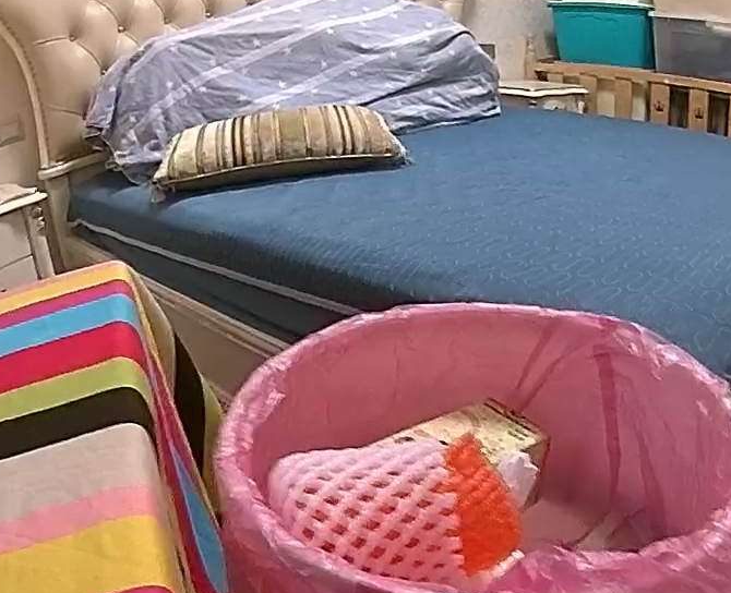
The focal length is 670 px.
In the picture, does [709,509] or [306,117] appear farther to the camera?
[306,117]

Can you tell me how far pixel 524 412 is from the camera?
0.391 metres

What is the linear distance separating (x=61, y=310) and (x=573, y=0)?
3.400 meters

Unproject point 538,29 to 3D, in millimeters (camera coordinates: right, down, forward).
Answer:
(889, -1481, 3364)

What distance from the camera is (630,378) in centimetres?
34.1

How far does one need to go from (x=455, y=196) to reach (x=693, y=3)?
2.343 meters

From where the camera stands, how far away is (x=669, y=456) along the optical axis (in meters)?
0.317

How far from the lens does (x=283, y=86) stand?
1871 millimetres

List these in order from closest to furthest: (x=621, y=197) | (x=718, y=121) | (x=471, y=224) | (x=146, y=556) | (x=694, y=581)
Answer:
1. (x=694, y=581)
2. (x=146, y=556)
3. (x=471, y=224)
4. (x=621, y=197)
5. (x=718, y=121)

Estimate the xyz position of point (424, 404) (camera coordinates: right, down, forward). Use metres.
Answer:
(0.035, 0.064, 0.394)

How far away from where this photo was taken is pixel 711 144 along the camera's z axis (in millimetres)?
1715

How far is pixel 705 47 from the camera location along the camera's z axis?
2.702 meters

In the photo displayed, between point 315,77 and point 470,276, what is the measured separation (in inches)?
50.04

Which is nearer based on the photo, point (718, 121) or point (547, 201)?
point (547, 201)

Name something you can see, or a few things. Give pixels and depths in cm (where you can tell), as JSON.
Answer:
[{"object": "small carton", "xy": [489, 425]}, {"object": "pink foam net", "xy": [370, 506]}, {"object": "orange scrap", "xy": [484, 510], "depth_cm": 25.9}, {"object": "bin", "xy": [489, 587], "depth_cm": 19.2}]

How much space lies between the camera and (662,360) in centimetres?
31.9

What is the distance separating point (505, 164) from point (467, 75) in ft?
2.879

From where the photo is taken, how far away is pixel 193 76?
1.774 metres
